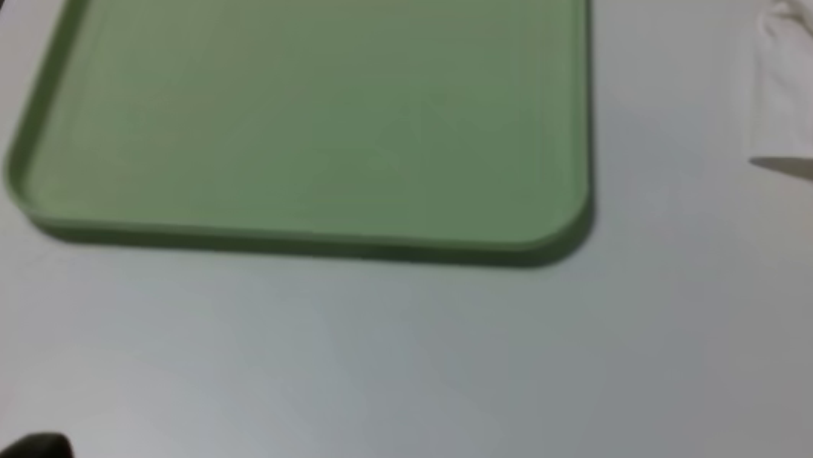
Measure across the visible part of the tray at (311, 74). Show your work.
Real span: about 26.7 cm
Opposite edges: (37, 78), (590, 78)
Span in the image = 590 - 37 = 553 px
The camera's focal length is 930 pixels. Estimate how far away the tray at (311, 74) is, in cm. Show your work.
Depth = focal length * real span / span in the image = 930 * 26.7 / 553 = 44.9 cm
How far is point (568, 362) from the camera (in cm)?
37.6
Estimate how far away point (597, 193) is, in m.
0.414
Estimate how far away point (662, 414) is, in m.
0.363
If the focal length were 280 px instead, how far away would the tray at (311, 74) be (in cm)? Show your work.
Depth = focal length * real span / span in the image = 280 * 26.7 / 553 = 13.5 cm
